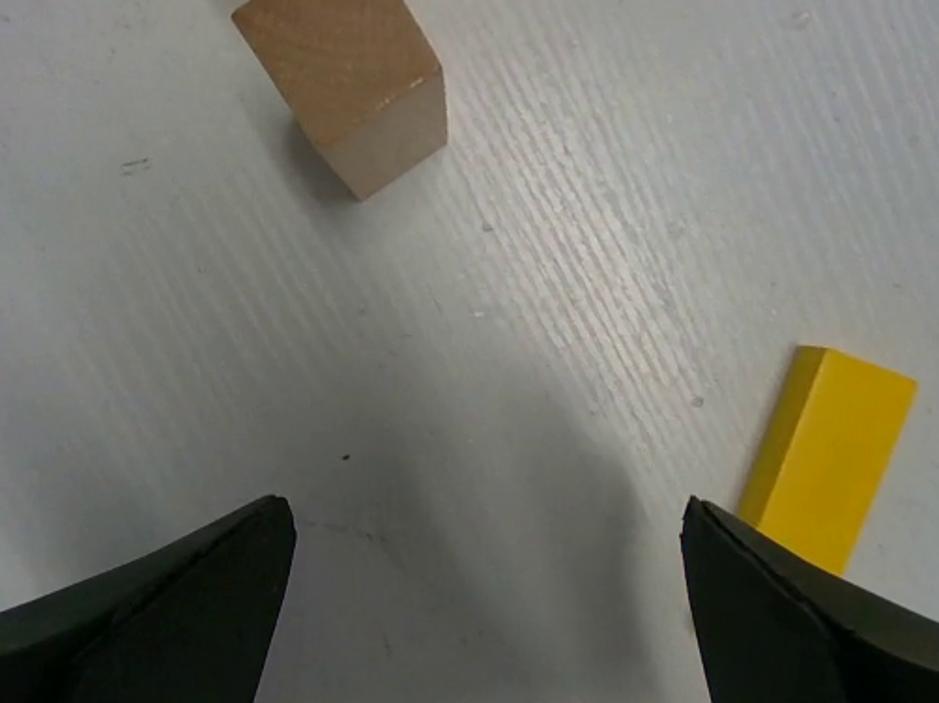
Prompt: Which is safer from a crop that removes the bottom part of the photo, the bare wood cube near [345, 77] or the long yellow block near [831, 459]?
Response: the bare wood cube

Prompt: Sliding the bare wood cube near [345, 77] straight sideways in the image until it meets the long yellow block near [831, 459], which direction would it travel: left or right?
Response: right

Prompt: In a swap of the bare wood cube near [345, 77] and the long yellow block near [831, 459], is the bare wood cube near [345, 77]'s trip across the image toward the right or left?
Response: right

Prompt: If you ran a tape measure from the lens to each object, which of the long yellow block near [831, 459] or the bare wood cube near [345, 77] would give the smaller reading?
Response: the bare wood cube

